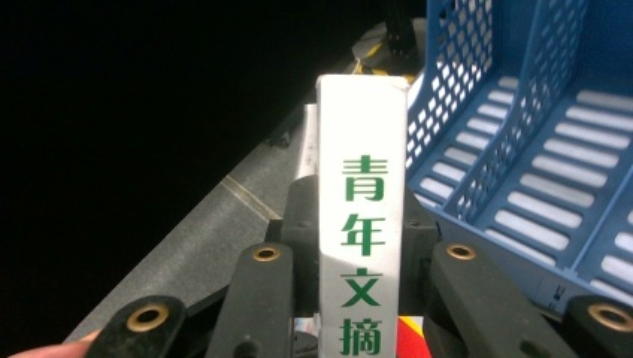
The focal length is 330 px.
**Question:** Next: pixel (118, 252) or pixel (145, 261), which is closer to the camera?
**Answer:** pixel (118, 252)

**Question:** In this image, which is closer: pixel (136, 54) or pixel (156, 303)?
**Answer:** pixel (156, 303)

**Question:** Say the depth of pixel (200, 44).
**Answer:** 1.009 meters

**Question:** Pixel (338, 230) — depth?
**Answer:** 0.072 meters

**Question:** Say the depth of pixel (51, 75).
**Answer:** 0.787 meters

